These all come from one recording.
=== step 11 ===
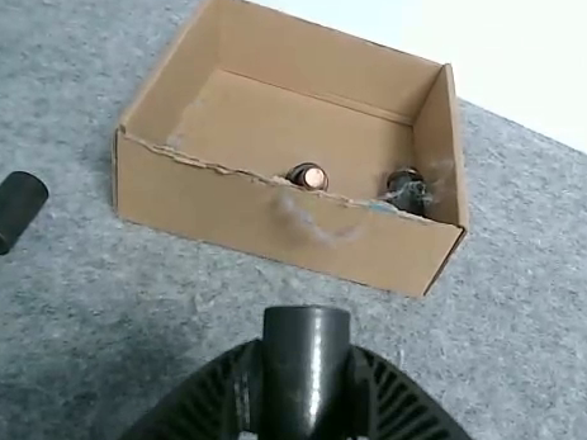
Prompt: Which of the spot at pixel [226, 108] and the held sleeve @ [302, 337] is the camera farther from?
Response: the spot at pixel [226, 108]

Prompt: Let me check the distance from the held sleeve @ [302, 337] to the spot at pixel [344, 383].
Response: ~1.4 cm

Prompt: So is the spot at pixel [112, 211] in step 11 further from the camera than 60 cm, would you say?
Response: no

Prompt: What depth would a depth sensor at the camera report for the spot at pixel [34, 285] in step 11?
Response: ~23.1 cm

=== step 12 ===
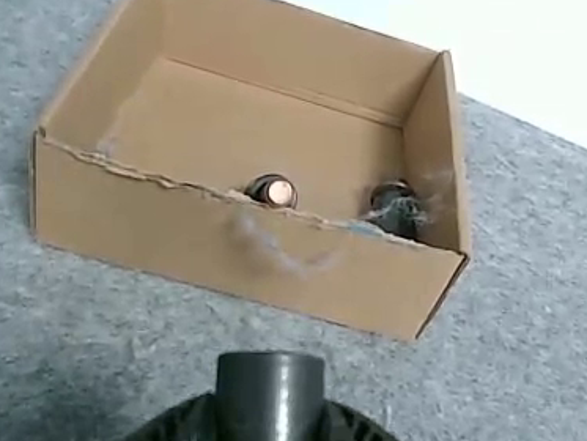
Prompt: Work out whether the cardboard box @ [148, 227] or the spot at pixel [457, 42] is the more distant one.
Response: the spot at pixel [457, 42]

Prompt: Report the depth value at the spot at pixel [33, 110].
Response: ~31.9 cm

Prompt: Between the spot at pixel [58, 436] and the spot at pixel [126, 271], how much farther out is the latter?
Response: ~5.6 cm

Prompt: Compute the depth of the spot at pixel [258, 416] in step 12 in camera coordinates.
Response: ~11.8 cm

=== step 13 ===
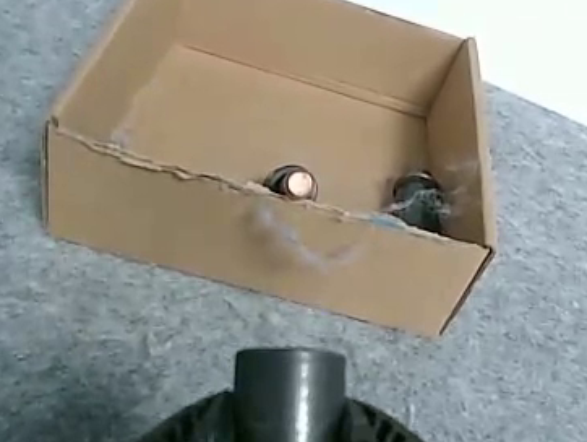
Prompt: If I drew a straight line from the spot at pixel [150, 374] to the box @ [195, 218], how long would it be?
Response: ~5.3 cm

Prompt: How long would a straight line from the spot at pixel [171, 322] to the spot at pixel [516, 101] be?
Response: ~27.3 cm

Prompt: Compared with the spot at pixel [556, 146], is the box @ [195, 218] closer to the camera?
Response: yes

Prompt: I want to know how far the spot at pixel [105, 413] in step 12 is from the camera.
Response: ~21.6 cm

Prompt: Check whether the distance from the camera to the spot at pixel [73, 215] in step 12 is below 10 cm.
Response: no

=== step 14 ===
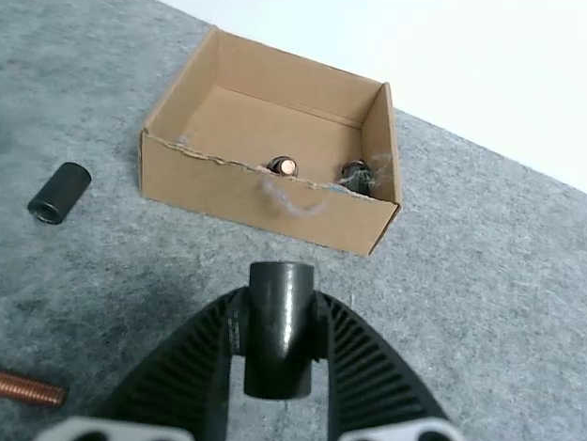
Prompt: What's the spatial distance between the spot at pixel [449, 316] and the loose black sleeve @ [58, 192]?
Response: ~23.6 cm

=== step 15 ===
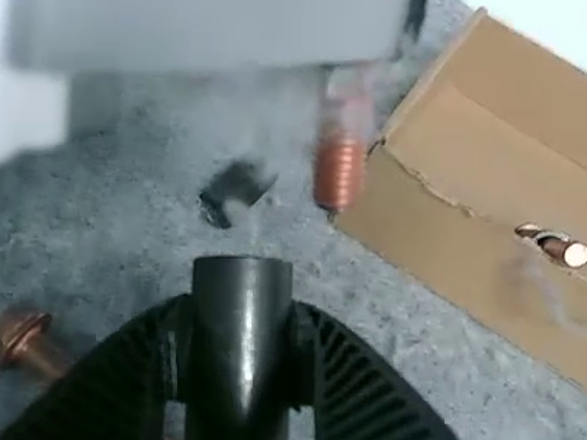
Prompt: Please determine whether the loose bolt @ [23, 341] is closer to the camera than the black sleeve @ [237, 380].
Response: no

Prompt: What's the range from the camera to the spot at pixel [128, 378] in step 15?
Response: ~10.1 cm

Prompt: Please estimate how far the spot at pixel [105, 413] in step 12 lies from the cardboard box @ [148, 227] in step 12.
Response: ~6.5 cm

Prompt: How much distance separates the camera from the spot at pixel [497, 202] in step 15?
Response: ~32.7 cm

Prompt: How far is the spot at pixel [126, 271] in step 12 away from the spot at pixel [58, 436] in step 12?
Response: ~7.2 cm

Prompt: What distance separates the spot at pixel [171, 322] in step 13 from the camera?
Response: ~24.9 cm

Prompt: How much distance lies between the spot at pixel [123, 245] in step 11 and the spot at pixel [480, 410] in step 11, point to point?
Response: ~16.9 cm

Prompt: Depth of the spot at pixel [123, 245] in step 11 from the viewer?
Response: ~25.6 cm

